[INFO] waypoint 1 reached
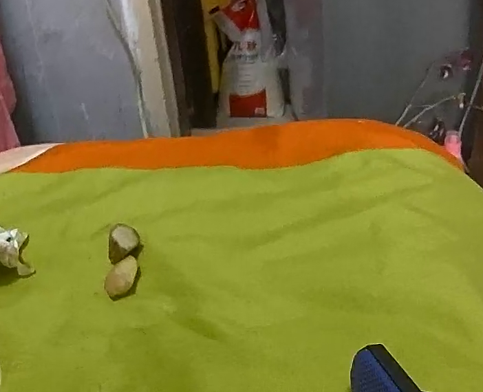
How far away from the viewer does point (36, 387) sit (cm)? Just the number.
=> 14.0
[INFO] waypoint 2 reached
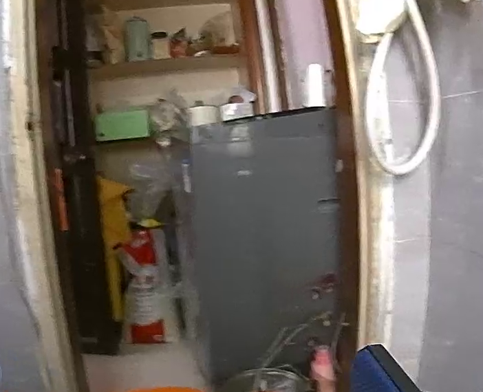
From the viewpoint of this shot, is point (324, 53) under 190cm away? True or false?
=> true
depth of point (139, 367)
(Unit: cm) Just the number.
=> 147.0
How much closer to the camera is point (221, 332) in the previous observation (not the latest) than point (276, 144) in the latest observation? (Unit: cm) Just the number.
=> 104.2
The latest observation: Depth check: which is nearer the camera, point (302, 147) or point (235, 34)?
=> point (302, 147)
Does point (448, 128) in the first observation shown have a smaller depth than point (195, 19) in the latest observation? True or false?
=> true
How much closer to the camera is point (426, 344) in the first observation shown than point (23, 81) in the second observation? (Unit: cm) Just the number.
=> 58.9
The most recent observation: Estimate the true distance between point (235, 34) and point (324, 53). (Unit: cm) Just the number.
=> 77.9
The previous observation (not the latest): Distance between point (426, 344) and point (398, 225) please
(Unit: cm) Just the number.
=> 7.2
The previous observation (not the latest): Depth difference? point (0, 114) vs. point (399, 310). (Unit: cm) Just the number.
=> 41.6
